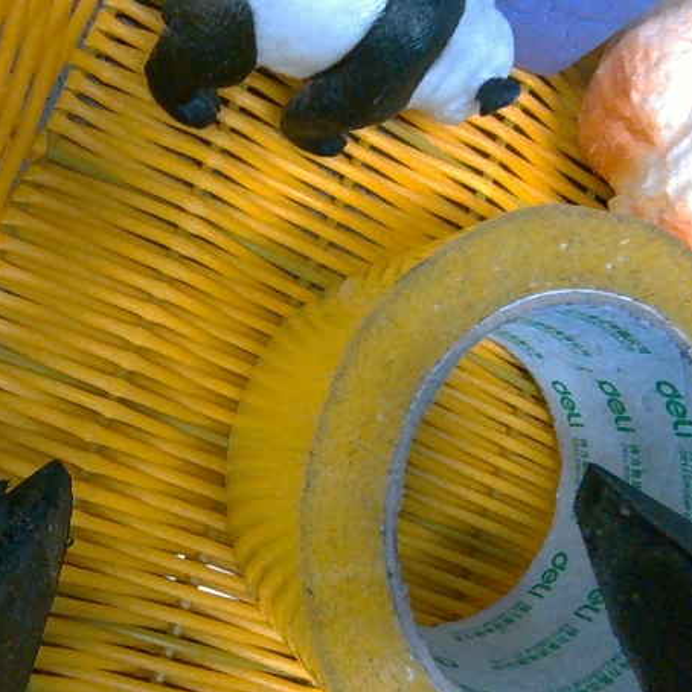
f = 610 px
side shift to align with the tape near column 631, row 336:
6 centimeters right
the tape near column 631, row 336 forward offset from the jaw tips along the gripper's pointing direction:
3 centimeters
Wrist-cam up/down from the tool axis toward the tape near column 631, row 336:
up
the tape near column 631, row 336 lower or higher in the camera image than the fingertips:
higher
